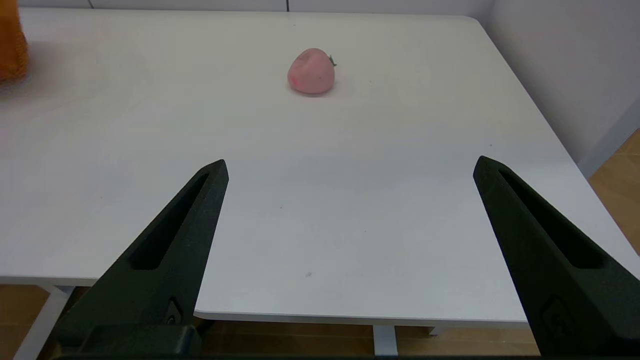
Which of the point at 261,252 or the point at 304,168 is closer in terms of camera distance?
the point at 261,252

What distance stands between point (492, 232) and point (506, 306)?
0.228ft

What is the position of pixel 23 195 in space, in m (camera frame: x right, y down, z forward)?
(-0.255, 0.004, 0.292)

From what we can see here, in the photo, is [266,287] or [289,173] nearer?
[266,287]

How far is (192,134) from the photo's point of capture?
1.164 ft

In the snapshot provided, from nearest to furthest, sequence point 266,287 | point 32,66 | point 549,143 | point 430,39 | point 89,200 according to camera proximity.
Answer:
point 266,287 < point 89,200 < point 549,143 < point 32,66 < point 430,39

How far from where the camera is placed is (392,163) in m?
0.34

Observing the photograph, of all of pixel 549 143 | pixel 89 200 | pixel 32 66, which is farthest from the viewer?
pixel 32 66

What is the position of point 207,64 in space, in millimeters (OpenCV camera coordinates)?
(-119, -181, 453)

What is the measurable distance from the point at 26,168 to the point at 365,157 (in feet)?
1.15

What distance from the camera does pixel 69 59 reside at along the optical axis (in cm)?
45.7

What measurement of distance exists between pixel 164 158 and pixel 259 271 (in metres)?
0.16

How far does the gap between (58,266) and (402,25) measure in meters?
0.62

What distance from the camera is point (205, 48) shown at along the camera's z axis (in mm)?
484

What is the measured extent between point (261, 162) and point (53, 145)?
0.23 m

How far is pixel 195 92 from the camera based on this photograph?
0.41m

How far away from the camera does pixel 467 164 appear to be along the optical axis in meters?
0.34

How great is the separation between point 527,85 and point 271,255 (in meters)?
0.47

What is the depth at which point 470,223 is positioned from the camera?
0.943ft

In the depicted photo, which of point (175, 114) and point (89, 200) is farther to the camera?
point (175, 114)

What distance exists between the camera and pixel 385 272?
25.4cm

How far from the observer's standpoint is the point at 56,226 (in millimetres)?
271

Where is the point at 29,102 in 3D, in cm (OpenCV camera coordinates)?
(-33.1, -11.2, 38.7)
